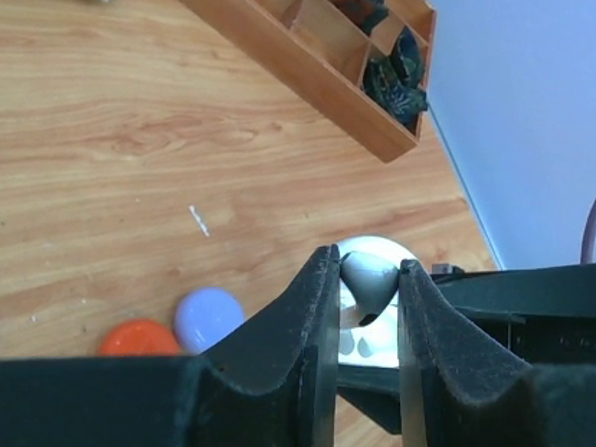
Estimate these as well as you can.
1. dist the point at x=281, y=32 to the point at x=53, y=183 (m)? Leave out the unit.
0.239
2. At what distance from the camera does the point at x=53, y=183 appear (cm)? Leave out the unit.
38.1
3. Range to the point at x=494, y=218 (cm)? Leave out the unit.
77.4
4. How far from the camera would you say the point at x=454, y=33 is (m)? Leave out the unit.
0.767
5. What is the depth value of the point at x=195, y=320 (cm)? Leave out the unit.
38.1
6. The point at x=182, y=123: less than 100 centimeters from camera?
yes
